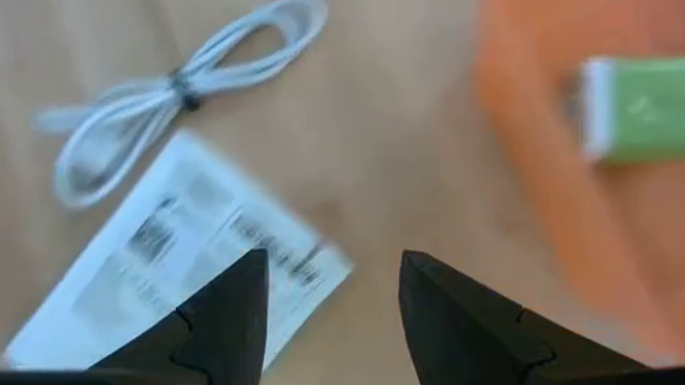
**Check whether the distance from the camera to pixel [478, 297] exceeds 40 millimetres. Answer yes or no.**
Yes.

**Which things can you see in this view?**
I can see a tied cable, a flat printed packet, an orange container with a green and white object in it, and two black gripper fingers.

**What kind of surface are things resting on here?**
They are resting on a light brown surface that looks like wood.

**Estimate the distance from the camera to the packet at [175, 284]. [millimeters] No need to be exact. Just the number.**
173

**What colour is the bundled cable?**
The bundled cable is white.

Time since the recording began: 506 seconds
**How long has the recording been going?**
506 seconds

